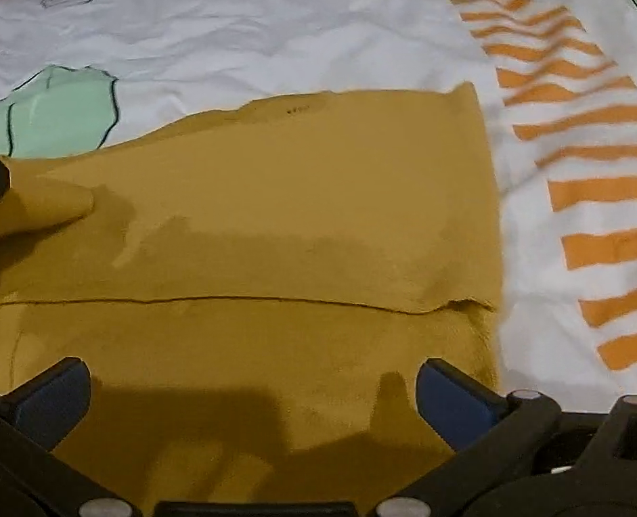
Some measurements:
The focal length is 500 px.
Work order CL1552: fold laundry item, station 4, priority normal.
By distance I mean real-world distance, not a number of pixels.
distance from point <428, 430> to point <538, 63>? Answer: 0.262 m
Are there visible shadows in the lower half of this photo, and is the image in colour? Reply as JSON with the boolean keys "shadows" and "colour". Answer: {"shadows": true, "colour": true}
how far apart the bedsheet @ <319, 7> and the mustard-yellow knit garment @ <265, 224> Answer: 0.262 m
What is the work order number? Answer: The work order number is CL1552.
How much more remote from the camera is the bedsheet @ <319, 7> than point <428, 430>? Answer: 0.239 m
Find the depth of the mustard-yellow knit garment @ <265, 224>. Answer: 0.223 m
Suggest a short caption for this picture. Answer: Folded mustard cloth beneath a gripper
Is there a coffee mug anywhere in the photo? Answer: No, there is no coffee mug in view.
